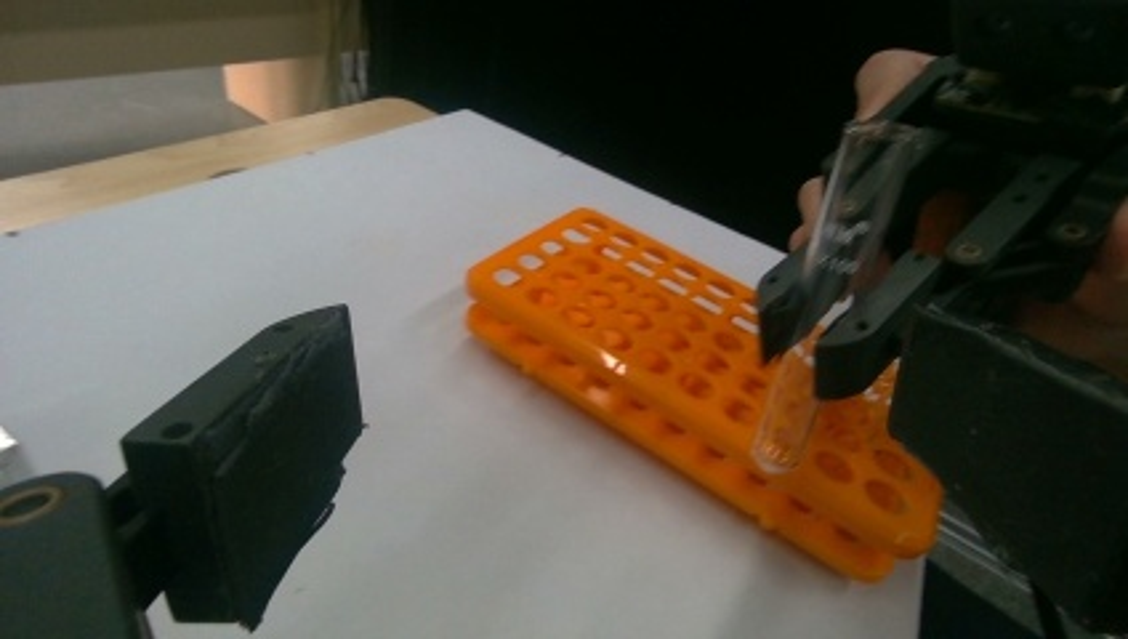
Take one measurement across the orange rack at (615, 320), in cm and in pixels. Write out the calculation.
Actual span ≈ 24.1 cm
Edge pixels: (496, 253), (938, 514)
Span in the image = sqrt((938 - 496)^2 + (514 - 253)^2) = 513 px
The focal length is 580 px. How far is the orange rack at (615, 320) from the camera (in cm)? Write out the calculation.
Distance = focal length * actual span / span in the image = 580 * 24.1 / 513 = 27.2 cm
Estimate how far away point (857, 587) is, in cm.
25.7
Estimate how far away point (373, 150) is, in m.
0.50
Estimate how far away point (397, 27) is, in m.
1.35
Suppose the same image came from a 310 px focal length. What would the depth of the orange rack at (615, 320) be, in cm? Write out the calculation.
Distance = focal length * actual span / span in the image = 310 * 24.1 / 513 = 14.6 cm
